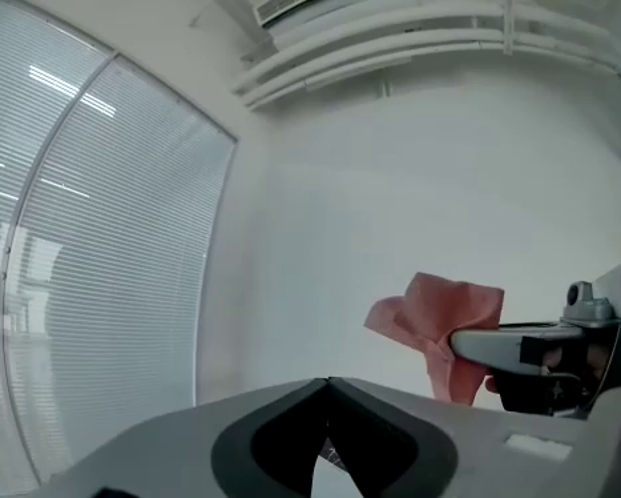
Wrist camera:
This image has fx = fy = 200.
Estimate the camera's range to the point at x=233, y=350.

Approximately 129.7 centimeters.

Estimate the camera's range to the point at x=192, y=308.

Approximately 115.5 centimeters.

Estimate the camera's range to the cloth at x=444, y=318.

Approximately 14.5 centimeters.

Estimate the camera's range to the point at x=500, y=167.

Approximately 78.4 centimeters.

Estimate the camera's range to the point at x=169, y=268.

Approximately 107.6 centimeters.

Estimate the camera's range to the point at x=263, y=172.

Approximately 171.0 centimeters.

